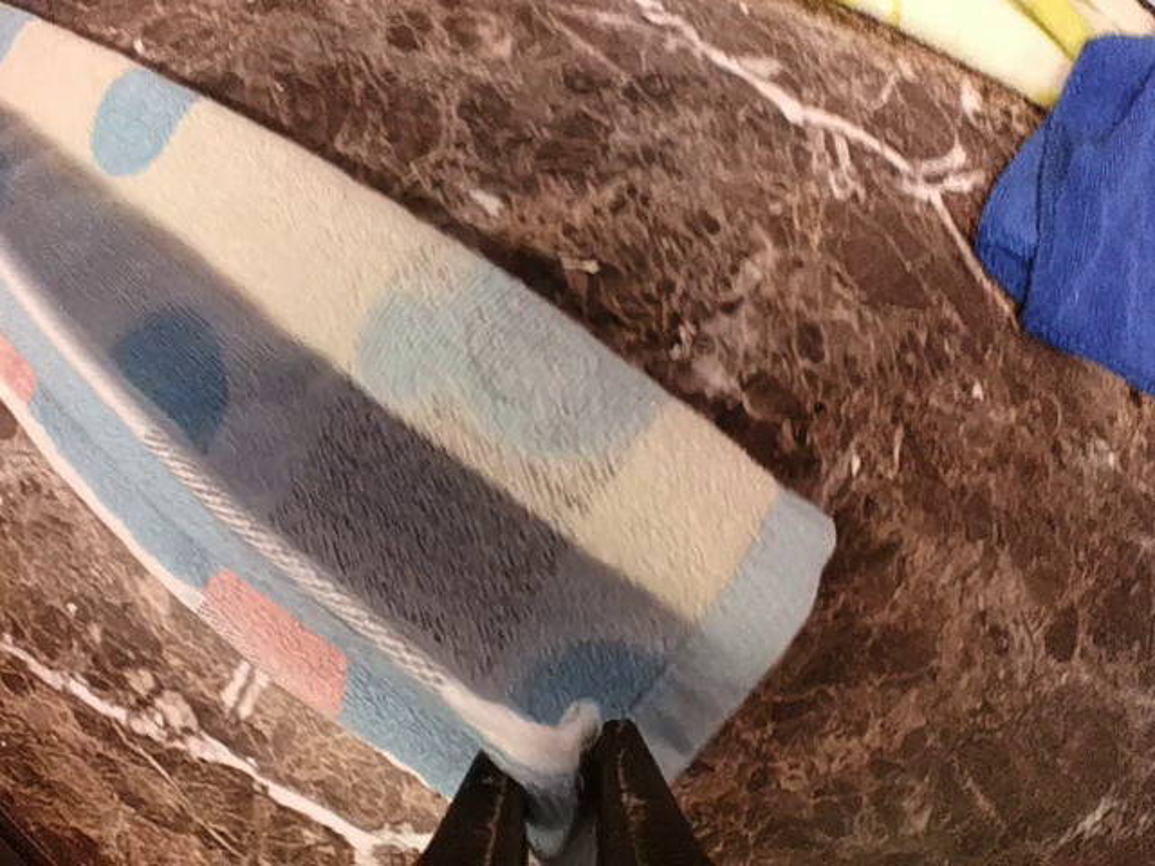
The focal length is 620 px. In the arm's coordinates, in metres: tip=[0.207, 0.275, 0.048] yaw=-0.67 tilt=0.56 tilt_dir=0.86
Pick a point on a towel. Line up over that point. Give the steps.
Towel: pixel (446, 518)
Where the gripper would land: (562, 748)
Offset right in the picture: about -0.023 m
Offset up in the picture: about 0.038 m
Picture right, in the arm's axes = (cos(yaw), sin(yaw)) = (cos(-0.67), sin(-0.67)) = (0.784, -0.621)
Picture up, in the arm's axes = (-sin(yaw), cos(yaw)) = (0.621, 0.784)
Move = offset right * picture right + offset up * picture up = -0.023 * (0.784, -0.621) + 0.038 * (0.621, 0.784) = (0.006, 0.044) m
New position = tip + move = (0.207, 0.275) + (0.006, 0.044) = (0.213, 0.319) m
Length of the move = sqrt(0.006^2 + 0.044^2) = 0.044 m
Lined up before the move (within 0.02 m)? 0.044 >= 0.02, so no
